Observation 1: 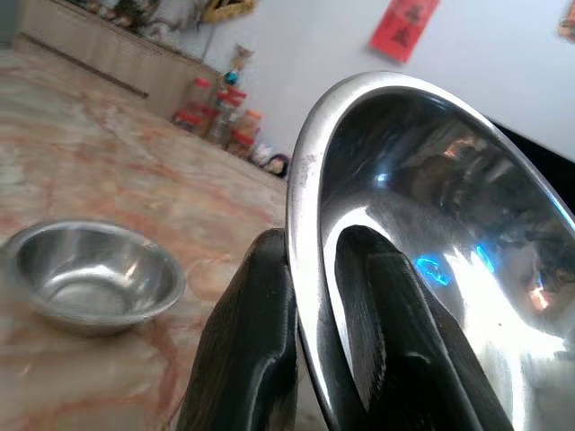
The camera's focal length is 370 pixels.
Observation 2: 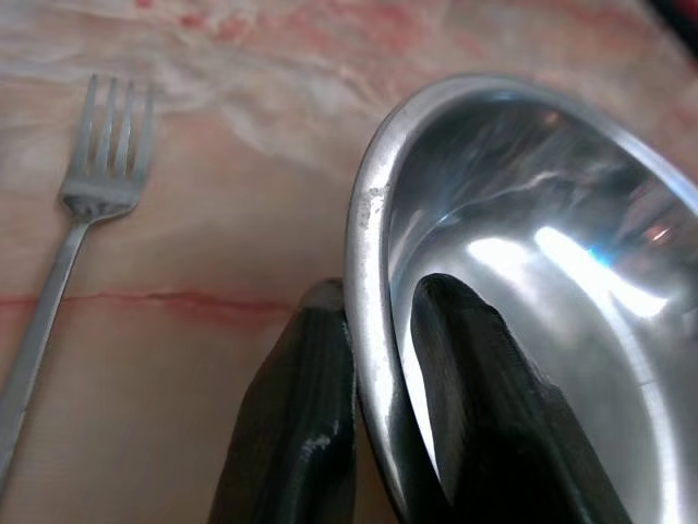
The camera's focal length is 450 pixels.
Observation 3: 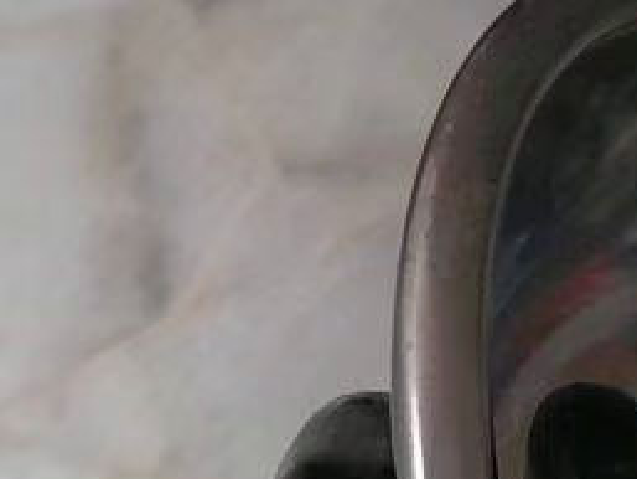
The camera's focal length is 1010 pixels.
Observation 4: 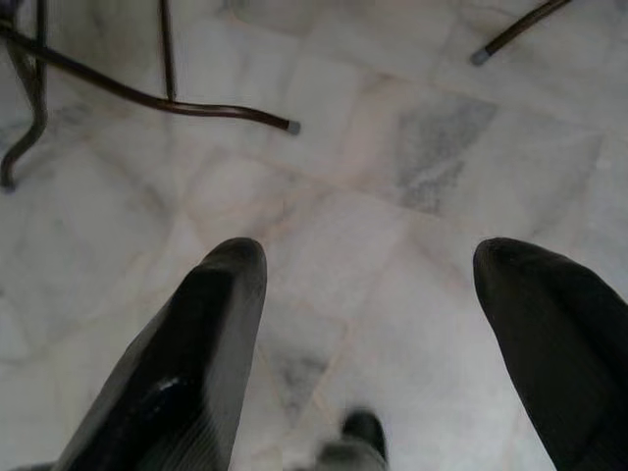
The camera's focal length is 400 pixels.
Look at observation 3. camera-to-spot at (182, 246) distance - 0.794 metres.
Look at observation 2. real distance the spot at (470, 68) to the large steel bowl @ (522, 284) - 0.151 metres.
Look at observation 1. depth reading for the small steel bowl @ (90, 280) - 0.277 metres.
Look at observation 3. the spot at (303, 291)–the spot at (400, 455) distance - 0.700 metres.
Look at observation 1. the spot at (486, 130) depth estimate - 0.161 metres.
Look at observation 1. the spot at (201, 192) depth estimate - 0.615 metres.
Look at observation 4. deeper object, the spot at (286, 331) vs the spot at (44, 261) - The spot at (44, 261).
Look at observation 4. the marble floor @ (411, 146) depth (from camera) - 0.742 metres.
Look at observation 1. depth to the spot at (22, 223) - 0.322 metres.
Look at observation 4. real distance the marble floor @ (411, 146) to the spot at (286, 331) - 0.408 metres.
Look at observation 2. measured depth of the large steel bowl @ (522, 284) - 0.171 metres.
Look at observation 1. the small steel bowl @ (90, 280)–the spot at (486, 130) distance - 0.280 metres.
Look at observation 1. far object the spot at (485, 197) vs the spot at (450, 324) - The spot at (485, 197).
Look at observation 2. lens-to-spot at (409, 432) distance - 0.069 metres.
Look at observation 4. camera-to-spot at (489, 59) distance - 0.793 metres.
